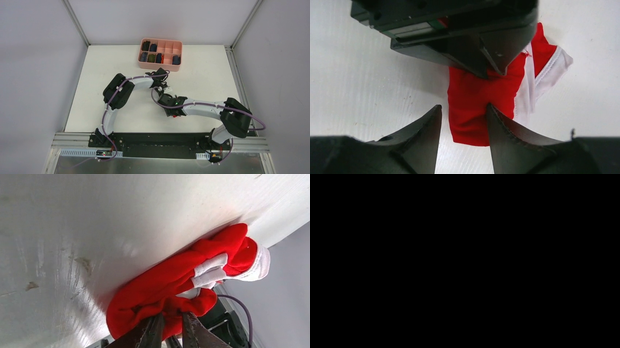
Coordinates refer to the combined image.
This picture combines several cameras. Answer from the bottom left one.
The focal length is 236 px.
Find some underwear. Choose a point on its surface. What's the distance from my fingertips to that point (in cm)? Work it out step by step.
Where the fingertips would meet: at (174, 314), depth ≈ 14.9 cm
Underwear: at (167, 281), depth ≈ 13.3 cm
Forward = object depth - fingertip depth = 13.3 - 14.9 = -1.6 cm
Right of the fingertips ≈ -0.4 cm
Down from the fingertips ≈ -2.1 cm
Total distance = sqrt(forward^2 + right^2 + down^2) = sqrt((-1.6)^2 + (-0.4)^2 + (-2.1)^2) = 2.7 cm
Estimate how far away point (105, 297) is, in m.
0.144
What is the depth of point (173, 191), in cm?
7.6
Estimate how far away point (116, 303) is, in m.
0.133
